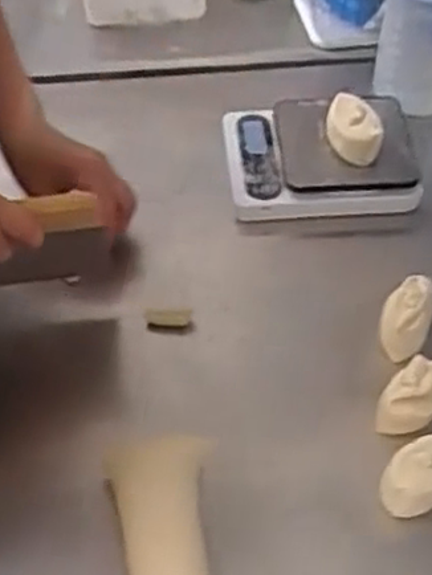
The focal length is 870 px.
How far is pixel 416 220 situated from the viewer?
81.5 cm

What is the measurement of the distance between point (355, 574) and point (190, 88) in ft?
1.848

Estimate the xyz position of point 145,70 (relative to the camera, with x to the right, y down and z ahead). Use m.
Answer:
(-0.076, -0.230, 0.964)

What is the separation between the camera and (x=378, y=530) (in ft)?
1.987

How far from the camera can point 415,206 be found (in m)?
0.813

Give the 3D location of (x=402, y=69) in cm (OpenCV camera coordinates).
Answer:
(19.6, -22.7, 94.3)

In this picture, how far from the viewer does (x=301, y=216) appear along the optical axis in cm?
81.8

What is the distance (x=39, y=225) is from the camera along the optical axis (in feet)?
2.076

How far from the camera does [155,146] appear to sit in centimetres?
88.0

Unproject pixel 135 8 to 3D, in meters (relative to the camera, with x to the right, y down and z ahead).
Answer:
(-0.088, -0.304, 0.994)

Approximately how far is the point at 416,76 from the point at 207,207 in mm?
284

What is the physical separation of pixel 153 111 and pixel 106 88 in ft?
0.211

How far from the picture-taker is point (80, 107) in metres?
0.927

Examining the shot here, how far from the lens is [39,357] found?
0.733m

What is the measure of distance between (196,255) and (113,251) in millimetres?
79

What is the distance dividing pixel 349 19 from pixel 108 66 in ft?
0.882

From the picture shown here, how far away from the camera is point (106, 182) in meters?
0.767

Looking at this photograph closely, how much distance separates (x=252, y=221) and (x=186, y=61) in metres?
0.256
